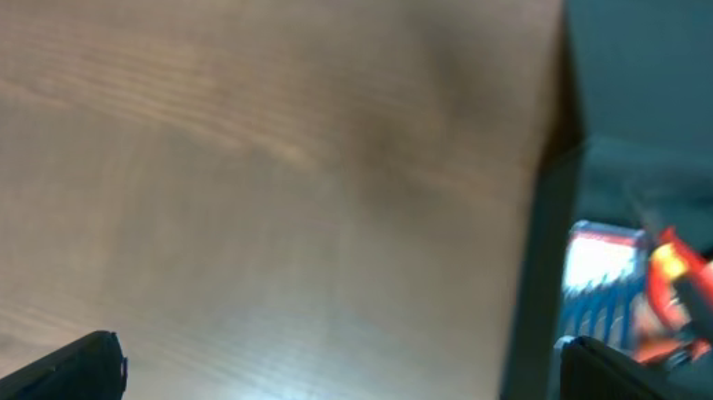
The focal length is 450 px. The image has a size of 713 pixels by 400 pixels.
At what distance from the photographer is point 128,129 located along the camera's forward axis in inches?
14.51

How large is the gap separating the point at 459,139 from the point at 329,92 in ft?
0.372

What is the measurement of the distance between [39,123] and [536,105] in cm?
41.9

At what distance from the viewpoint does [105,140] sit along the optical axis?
0.367 meters

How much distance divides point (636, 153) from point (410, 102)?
0.166 metres

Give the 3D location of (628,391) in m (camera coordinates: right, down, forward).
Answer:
(0.045, 0.032, 0.075)

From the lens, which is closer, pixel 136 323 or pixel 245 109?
pixel 136 323

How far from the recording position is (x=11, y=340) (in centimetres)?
33.5

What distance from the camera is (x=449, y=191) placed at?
0.357 metres

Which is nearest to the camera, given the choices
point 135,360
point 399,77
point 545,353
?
point 545,353

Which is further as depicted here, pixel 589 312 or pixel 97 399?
pixel 589 312

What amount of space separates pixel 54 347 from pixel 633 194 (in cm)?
46.3

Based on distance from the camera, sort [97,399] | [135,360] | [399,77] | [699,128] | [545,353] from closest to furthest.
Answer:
[97,399]
[545,353]
[699,128]
[135,360]
[399,77]

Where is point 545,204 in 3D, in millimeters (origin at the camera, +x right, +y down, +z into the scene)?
(138, 3, 329)

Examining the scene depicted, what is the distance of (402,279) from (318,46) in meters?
0.209

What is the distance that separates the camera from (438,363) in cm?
33.1

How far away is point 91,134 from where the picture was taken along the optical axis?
368mm

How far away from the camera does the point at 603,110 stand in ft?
0.991

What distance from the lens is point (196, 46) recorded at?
0.384 m

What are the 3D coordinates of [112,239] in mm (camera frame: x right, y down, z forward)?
(-196, 32, 350)

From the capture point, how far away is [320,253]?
0.347 meters

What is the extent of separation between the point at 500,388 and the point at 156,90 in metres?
0.363

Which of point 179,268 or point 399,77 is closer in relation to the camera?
point 179,268
